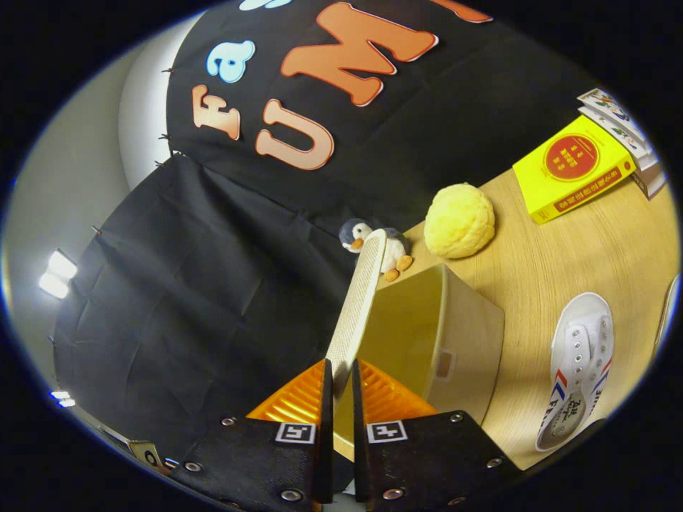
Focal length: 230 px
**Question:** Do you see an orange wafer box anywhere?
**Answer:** no

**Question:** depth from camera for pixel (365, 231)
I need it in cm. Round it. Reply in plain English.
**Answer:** Depth: 62 cm.

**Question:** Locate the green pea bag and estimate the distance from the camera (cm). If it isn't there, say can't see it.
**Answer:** can't see it

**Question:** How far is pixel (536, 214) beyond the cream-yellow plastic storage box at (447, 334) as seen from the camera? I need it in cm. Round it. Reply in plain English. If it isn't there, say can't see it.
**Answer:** Pixel (536, 214) sits 9 cm further back.

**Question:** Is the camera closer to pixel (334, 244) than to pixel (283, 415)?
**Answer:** no

